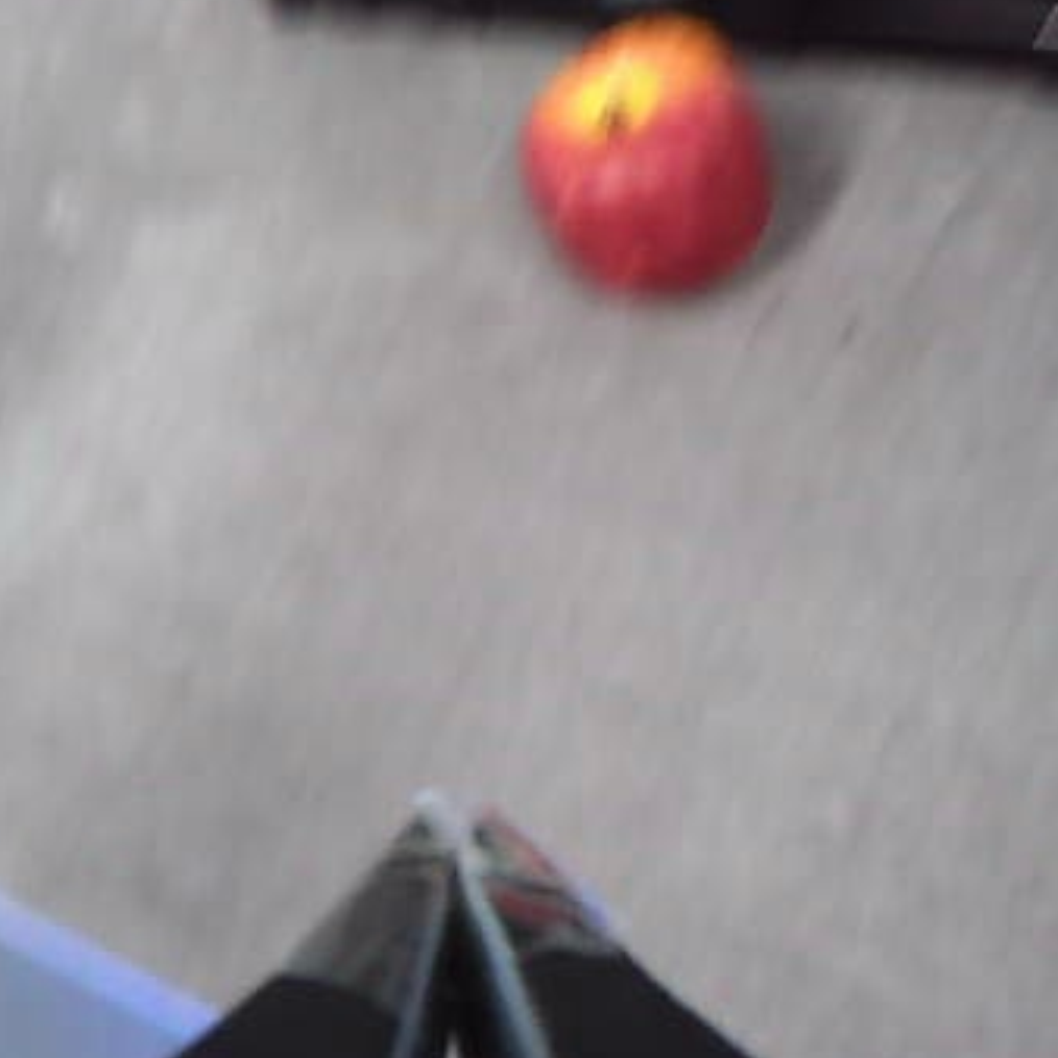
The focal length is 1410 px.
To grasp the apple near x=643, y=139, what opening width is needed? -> Approx. 6.5 cm
